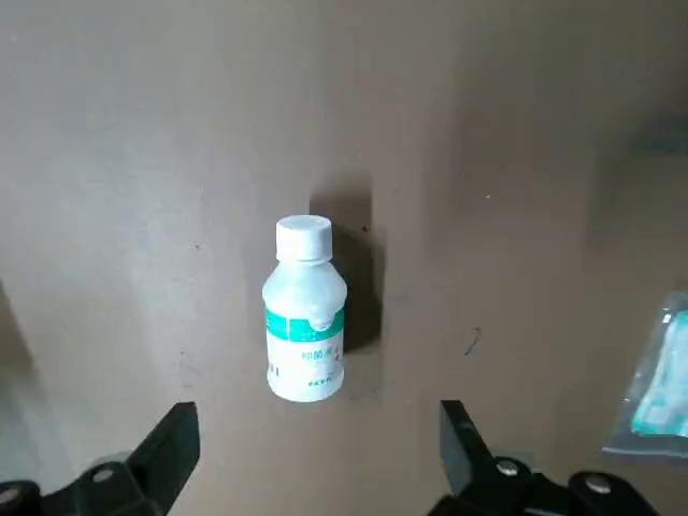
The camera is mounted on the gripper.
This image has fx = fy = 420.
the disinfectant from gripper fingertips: 3in
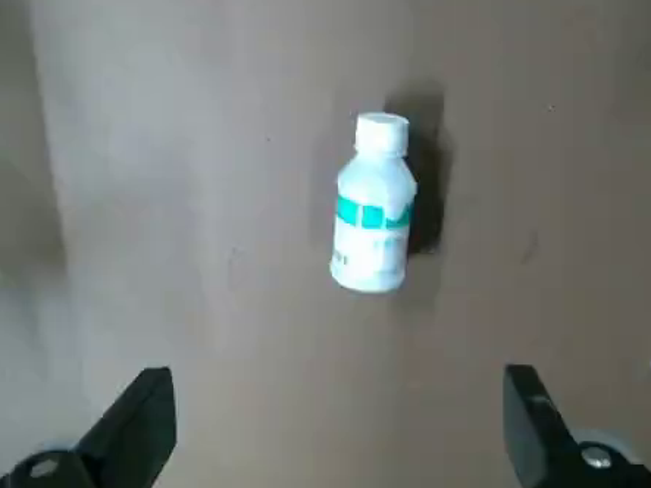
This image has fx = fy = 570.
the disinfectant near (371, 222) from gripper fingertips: 7in
